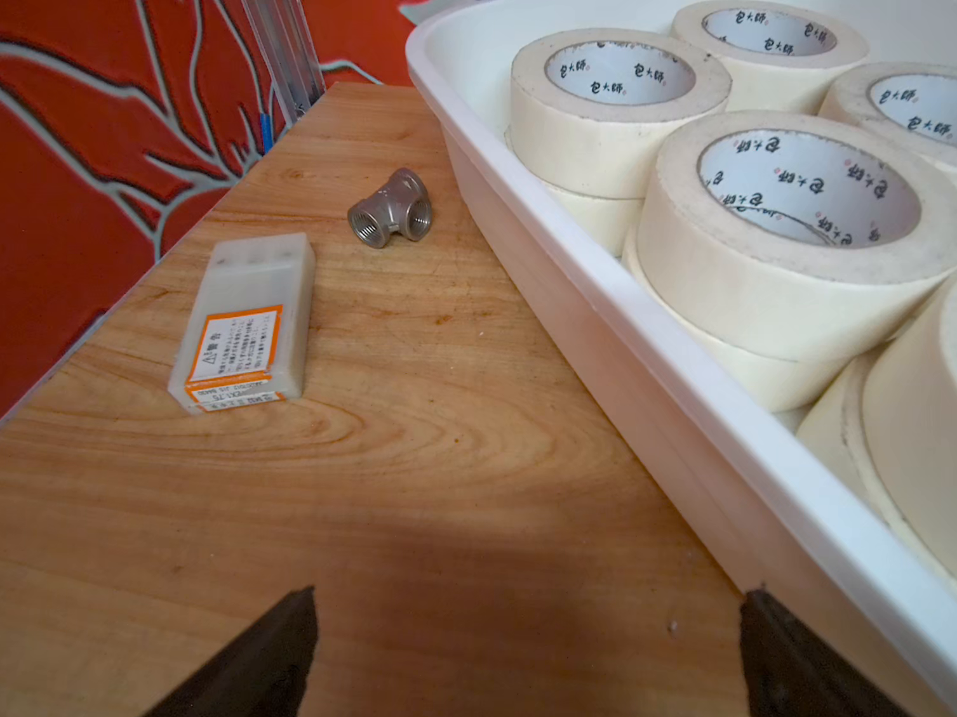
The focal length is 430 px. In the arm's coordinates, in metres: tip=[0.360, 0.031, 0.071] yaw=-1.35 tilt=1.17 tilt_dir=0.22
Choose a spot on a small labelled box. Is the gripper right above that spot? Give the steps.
Small labelled box: at (241, 355)
Where the gripper would land: (520, 654)
Error right in the picture ≈ -0.122 m
Error up in the picture ≈ 0.103 m
Picture right, in the arm's axes = (cos(yaw), sin(yaw)) = (cos(-1.35), sin(-1.35)) = (0.219, -0.976)
Picture up, in the arm's axes = (-sin(yaw), cos(yaw)) = (0.976, 0.219)
Move = error right × picture right + error up × picture up = -0.122 × (0.219, -0.976) + 0.103 × (0.976, 0.219) = (0.074, 0.142) m
Goal = tip + move = (0.360, 0.031) + (0.074, 0.142) = (0.434, 0.173) m
Length of the move = √(0.074² + 0.142²) = 0.160 m
Lined up (within 0.02 m)? 0.160 ≥ 0.02, so no
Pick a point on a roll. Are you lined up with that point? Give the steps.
Roll: at (605, 88)
Where the gripper would land: (520, 654)
Error right in the picture ≈ 0.051 m
Error up in the picture ≈ 0.255 m
Picture right, in the arm's axes = (cos(yaw), sin(yaw)) = (cos(-1.35), sin(-1.35)) = (0.219, -0.976)
Picture up, in the arm's axes = (-sin(yaw), cos(yaw)) = (0.976, 0.219)
Move = error right × picture right + error up × picture up = 0.051 × (0.219, -0.976) + 0.255 × (0.976, 0.219) = (0.260, 0.006) m
Goal = tip + move = (0.360, 0.031) + (0.260, 0.006) = (0.620, 0.037) m
Length of the move = √(0.260² + 0.006²) = 0.260 m
Lined up (within 0.02 m)? 0.260 ≥ 0.02, so no
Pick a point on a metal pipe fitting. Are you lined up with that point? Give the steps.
Metal pipe fitting: at (394, 210)
Where the gripper would land: (520, 654)
Error right in the picture ≈ -0.072 m
Error up in the picture ≈ 0.201 m
Picture right, in the arm's axes = (cos(yaw), sin(yaw)) = (cos(-1.35), sin(-1.35)) = (0.219, -0.976)
Picture up, in the arm's axes = (-sin(yaw), cos(yaw)) = (0.976, 0.219)
Move = error right × picture right + error up × picture up = -0.072 × (0.219, -0.976) + 0.201 × (0.976, 0.219) = (0.180, 0.114) m
Goal = tip + move = (0.360, 0.031) + (0.180, 0.114) = (0.540, 0.145) m
Length of the move = √(0.180² + 0.114²) = 0.213 m
Lined up (within 0.02 m)? 0.213 ≥ 0.02, so no
